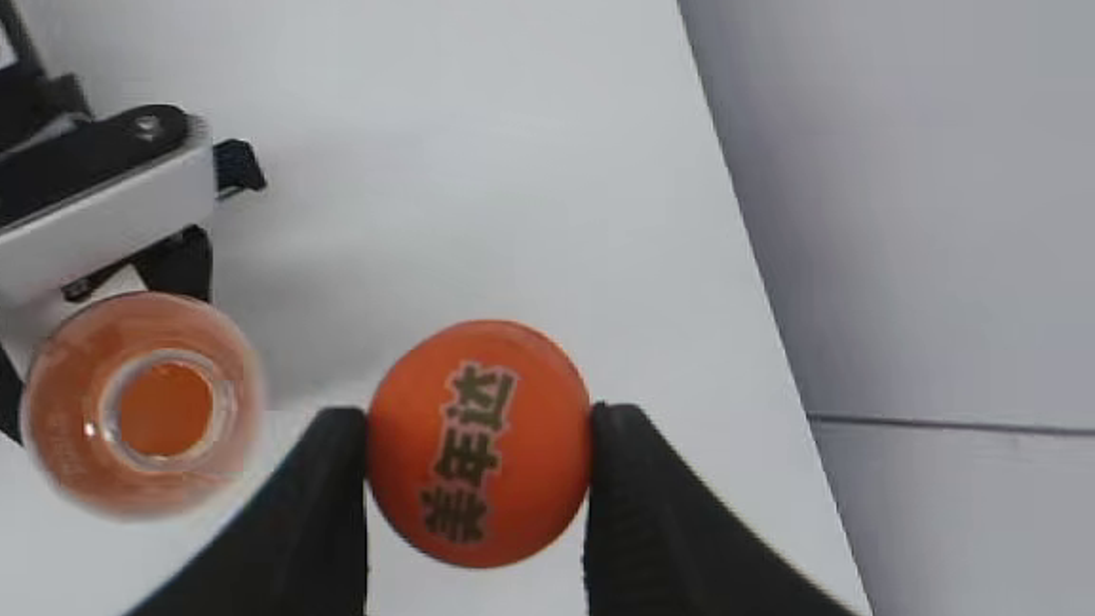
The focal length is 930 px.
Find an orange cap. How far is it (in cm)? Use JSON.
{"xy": [480, 442], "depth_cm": 11.1}
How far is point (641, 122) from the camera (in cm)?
52.8
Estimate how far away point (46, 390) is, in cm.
23.1
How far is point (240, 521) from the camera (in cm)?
9.0
